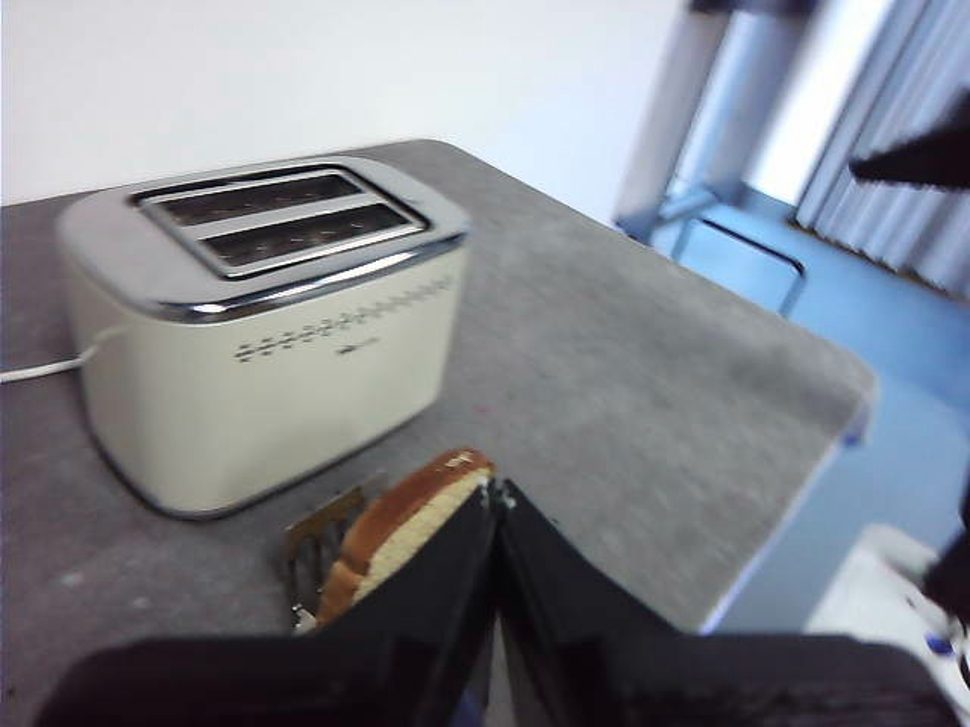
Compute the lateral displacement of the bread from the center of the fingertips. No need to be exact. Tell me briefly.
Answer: From here, 4 cm left.
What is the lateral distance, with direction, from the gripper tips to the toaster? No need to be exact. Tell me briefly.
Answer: 13 cm left or so.
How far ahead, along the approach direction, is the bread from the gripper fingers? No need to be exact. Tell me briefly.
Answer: 18 cm.
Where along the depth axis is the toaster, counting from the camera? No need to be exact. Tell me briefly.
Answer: 38 cm from the camera.
